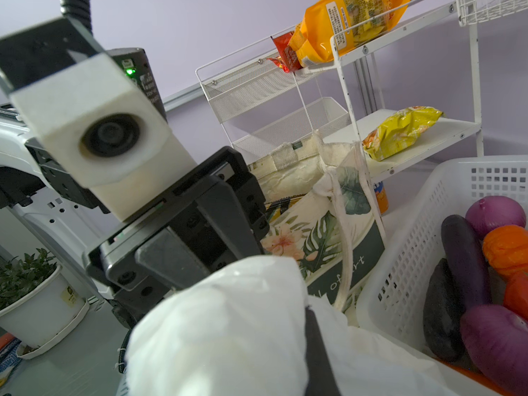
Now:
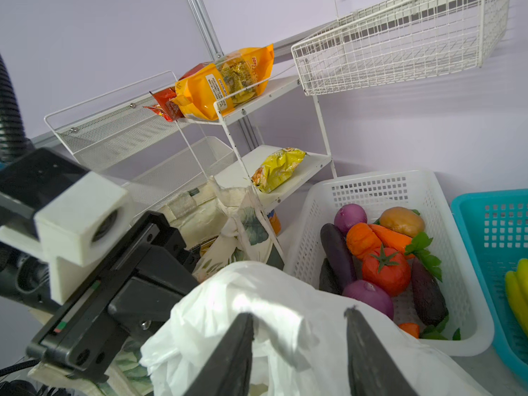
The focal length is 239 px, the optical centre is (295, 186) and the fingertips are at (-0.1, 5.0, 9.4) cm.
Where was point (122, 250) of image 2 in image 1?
[190, 181]
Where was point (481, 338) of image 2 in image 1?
out of view
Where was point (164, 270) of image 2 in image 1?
[222, 215]
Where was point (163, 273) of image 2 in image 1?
[220, 219]
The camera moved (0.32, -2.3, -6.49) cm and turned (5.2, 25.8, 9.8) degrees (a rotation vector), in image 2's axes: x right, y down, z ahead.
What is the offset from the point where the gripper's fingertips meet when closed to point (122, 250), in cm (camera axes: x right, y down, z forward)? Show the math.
Same point in image 1: (190, 181)
Lens distortion: small
Without the rotation = (190, 181) rotated by (-5.2, -25.8, -9.8) degrees = (17, 243)
Shift in x = 17 - 122 = -105 px
Pixels from centre = 17 - 295 = -278 px
Depth = (focal length * move right - pixels from centre * move ahead) / shift = (239 * 0.32 - (-278) * (-6.49)) / (-105) = (76.48 - 1804.22) / (-105) = -1727.74 / (-105) = 16.5 cm
Right of the camera ~ -12.0 cm
Down from the camera ~ 4.1 cm
Offset = (right, down, depth) - fingertips = (-12.0, 4.1, 16.5) - (-0.1, 5.0, 9.4) = (-11.9, -0.9, 7.1) cm
Would closing now pinch that exact spot? no
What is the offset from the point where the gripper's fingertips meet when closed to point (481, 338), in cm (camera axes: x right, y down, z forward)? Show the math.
Same point in image 1: out of view, so can't triangulate
Estimated depth ~ 24.0 cm
Right of the camera ~ 18.7 cm
Down from the camera ~ 14.4 cm
Offset = (right, down, depth) - fingertips = (18.7, 14.4, 24.0) - (-0.1, 5.0, 9.4) = (18.8, 9.4, 14.6) cm
Would closing now pinch that exact spot? no
